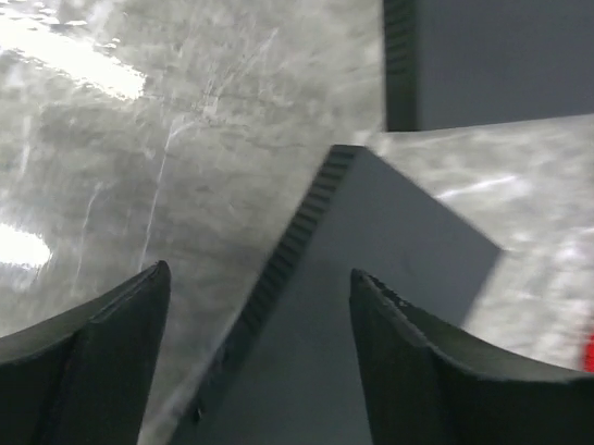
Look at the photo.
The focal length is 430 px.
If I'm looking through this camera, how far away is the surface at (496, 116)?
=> Its depth is about 194 millimetres.
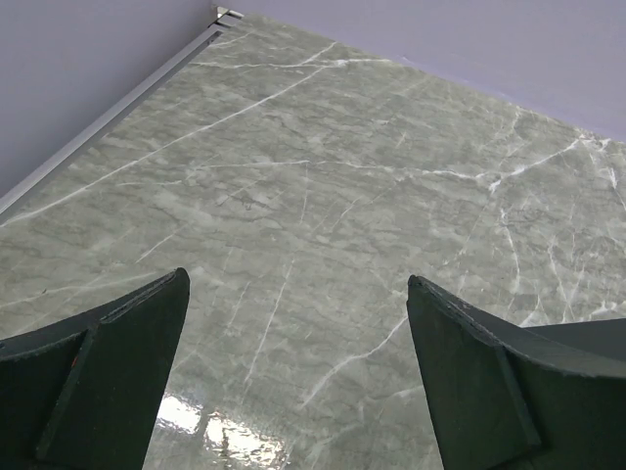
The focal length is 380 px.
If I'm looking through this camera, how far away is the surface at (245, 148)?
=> Its depth is about 327 millimetres.
